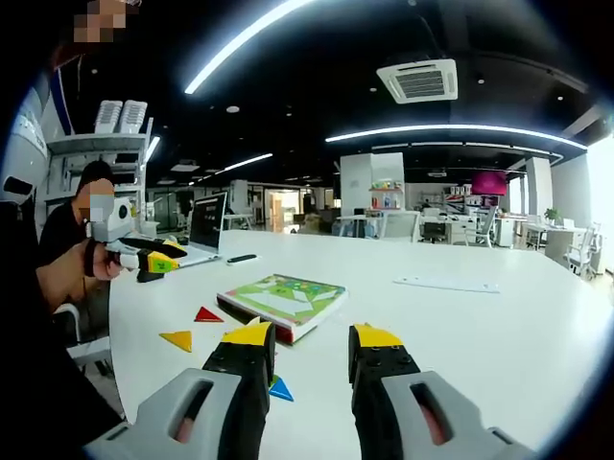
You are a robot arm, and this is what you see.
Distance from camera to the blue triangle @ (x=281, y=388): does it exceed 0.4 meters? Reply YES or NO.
NO
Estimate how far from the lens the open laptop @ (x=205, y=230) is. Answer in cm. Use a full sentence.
The distance from the camera to the open laptop @ (x=205, y=230) is 85.2 centimeters.
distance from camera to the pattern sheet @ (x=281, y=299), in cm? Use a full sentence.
The pattern sheet @ (x=281, y=299) has a depth from the camera of 37.2 centimeters.
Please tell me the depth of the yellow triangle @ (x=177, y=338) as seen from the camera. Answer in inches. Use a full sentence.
In this image, the depth of the yellow triangle @ (x=177, y=338) is roughly 9.6 inches.
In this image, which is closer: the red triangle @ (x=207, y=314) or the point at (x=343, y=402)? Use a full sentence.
Comparing how far the red triangle @ (x=207, y=314) and the point at (x=343, y=402) are from the camera, the nearer is the point at (x=343, y=402).
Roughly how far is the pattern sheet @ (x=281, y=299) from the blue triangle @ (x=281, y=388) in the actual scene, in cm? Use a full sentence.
The real-world distance between the pattern sheet @ (x=281, y=299) and the blue triangle @ (x=281, y=388) is approximately 20.2 centimeters.
